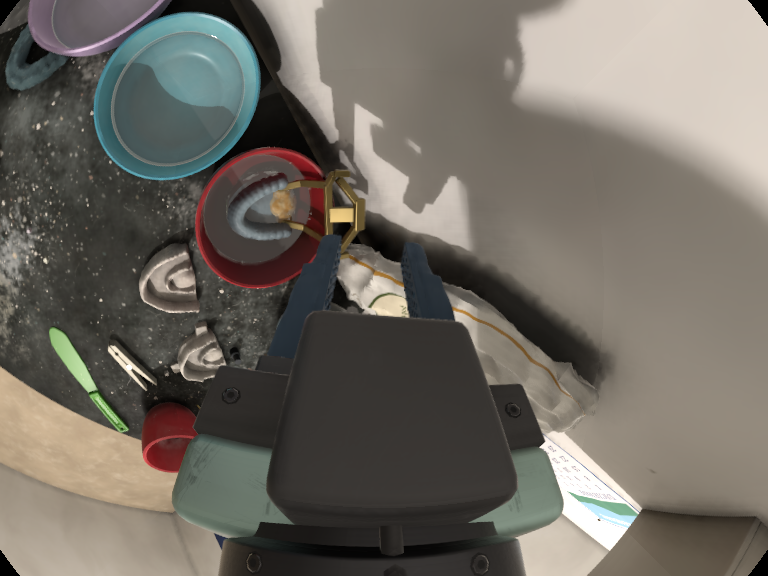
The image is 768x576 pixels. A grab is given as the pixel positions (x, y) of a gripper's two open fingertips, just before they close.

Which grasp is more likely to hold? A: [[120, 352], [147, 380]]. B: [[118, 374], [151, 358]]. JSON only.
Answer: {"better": "B", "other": "too_narrow"}

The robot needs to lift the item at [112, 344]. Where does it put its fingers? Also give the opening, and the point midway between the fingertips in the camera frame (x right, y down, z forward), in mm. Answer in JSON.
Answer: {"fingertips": [[119, 371], [144, 356]], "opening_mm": 38, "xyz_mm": [-261, 79, 198]}

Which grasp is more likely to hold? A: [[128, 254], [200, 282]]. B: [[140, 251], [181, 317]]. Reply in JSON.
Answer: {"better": "B", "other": "slips"}

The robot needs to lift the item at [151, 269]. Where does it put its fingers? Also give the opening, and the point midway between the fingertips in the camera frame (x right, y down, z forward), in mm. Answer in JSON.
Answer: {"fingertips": [[169, 232], [172, 316]], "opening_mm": 83, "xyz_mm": [-188, -10, 195]}

